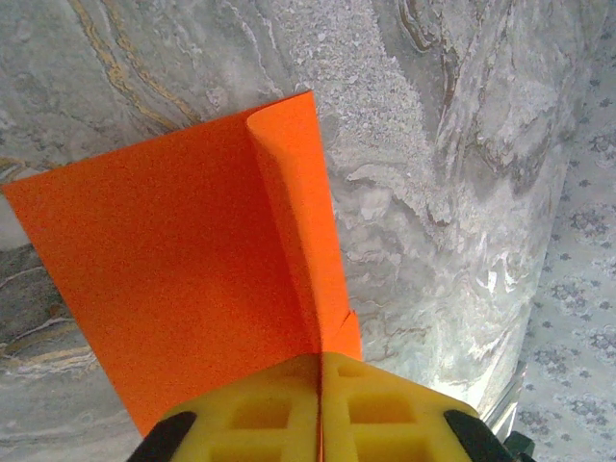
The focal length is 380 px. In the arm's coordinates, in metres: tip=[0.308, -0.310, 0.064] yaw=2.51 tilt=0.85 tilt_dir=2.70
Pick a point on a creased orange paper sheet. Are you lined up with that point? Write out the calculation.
Creased orange paper sheet: pixel (187, 243)
Going straight down, the gripper lands at: (222, 317)
Gap right in the image: about -0.009 m
Gap up in the image: about 0.027 m
Image right, in the arm's axes = (cos(yaw), sin(yaw)) = (cos(2.51), sin(2.51)) = (-0.807, 0.590)
Image up, in the arm's axes = (-sin(yaw), cos(yaw)) = (-0.590, -0.807)
Move = gap right * image right + gap up * image up = -0.009 * (-0.807, 0.590) + 0.027 * (-0.590, -0.807) = (-0.009, -0.027) m
New position = tip + move = (0.308, -0.310) + (-0.009, -0.027) = (0.299, -0.337) m
Distance to move = sqrt((-0.009)^2 + (-0.027)^2) = 0.028 m
Lined up (within 0.02 m)? 0.028 >= 0.02, so no
